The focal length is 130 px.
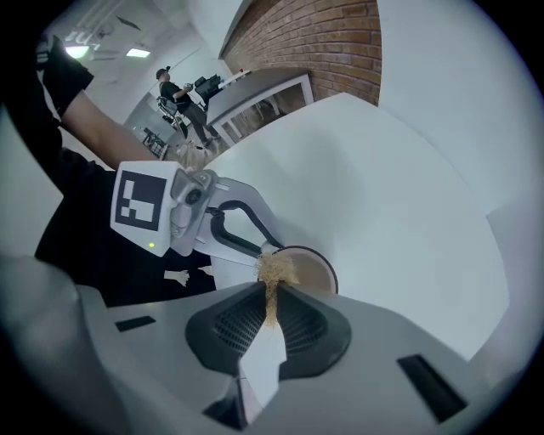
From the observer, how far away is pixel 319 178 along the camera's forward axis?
254mm

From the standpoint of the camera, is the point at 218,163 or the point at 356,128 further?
the point at 218,163

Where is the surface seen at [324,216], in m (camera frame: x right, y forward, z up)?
(0.095, 0.227, 0.002)

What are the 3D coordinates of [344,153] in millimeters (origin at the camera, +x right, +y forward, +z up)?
(162, 250, 144)

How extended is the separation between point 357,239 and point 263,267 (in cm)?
17.0

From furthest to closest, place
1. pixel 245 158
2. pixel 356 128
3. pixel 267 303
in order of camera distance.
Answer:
pixel 245 158, pixel 356 128, pixel 267 303

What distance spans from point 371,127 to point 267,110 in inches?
93.53

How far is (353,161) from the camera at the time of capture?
0.236 meters

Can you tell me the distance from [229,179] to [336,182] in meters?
0.202

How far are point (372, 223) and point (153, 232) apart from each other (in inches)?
12.01

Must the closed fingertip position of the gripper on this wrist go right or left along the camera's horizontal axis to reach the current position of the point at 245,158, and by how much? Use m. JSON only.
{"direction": "left", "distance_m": 0.075}

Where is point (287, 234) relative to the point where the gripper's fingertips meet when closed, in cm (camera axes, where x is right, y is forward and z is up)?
(3.6, 13.6, 1.9)

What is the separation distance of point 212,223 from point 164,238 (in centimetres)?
5.7

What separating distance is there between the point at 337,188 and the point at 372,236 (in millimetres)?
111

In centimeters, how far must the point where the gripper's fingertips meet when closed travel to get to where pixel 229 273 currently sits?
18.9

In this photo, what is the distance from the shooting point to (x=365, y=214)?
7.80 inches

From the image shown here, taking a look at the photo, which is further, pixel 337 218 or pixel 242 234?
pixel 242 234

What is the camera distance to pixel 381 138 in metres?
0.223

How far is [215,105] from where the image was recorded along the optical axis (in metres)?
0.861

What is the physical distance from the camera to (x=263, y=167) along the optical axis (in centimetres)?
32.3

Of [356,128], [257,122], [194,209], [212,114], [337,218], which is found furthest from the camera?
[257,122]

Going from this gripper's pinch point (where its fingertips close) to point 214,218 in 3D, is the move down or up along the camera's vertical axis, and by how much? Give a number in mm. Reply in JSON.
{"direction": "up", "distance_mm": 51}

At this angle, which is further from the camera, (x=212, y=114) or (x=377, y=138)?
(x=212, y=114)

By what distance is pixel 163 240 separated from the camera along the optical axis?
0.109 m

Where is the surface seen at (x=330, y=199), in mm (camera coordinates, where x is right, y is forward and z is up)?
(110, 232, 34)

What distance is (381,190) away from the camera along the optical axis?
7.74 inches

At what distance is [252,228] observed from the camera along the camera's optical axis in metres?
0.276
